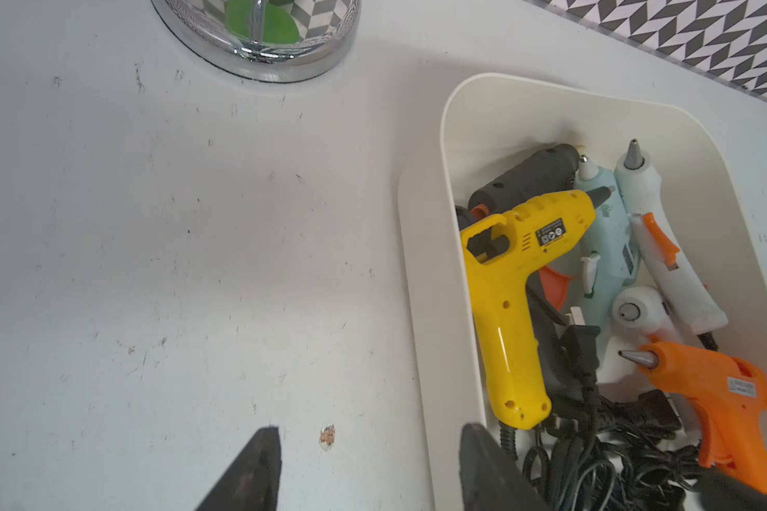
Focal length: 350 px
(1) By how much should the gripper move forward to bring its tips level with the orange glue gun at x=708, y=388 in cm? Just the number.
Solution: 8.1
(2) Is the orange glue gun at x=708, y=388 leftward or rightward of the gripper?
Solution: right
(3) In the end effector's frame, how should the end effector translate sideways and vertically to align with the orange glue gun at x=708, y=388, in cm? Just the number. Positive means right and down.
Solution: 22.3, 8.9
